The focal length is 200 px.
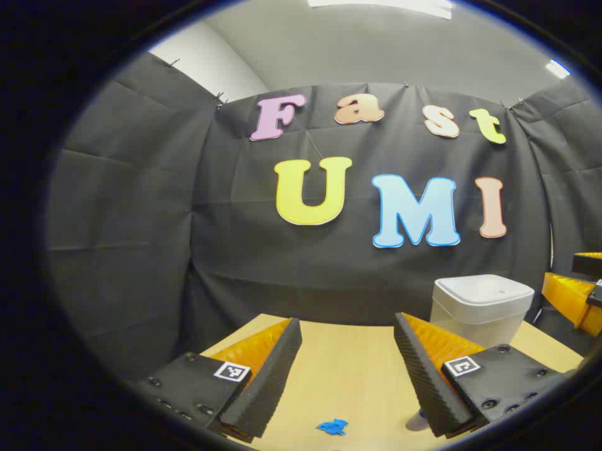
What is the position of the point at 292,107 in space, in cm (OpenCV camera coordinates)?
(-6.9, -63.1, 79.9)

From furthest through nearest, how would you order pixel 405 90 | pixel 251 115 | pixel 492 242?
pixel 251 115, pixel 405 90, pixel 492 242

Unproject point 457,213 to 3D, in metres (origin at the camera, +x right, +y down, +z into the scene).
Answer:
(0.550, -0.056, 0.553)

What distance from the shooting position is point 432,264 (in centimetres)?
58.5

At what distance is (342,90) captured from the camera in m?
0.741

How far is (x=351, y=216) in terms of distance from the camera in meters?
0.665

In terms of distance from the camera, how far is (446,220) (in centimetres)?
56.1

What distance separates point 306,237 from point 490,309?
60.3cm

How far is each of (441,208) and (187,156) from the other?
1.157m

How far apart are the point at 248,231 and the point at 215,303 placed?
435 millimetres

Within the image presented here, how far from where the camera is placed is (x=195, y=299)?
33.06 inches

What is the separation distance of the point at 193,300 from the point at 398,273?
3.115 feet

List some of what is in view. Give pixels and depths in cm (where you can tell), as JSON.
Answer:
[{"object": "bin", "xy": [480, 309], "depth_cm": 23.3}, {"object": "blue crumpled paper", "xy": [333, 426]}]

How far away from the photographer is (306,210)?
2.317 feet

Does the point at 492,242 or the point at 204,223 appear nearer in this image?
the point at 492,242

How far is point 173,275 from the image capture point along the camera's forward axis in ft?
2.561

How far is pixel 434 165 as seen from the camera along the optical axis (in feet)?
1.953

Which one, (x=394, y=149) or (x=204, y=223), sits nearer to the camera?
(x=394, y=149)
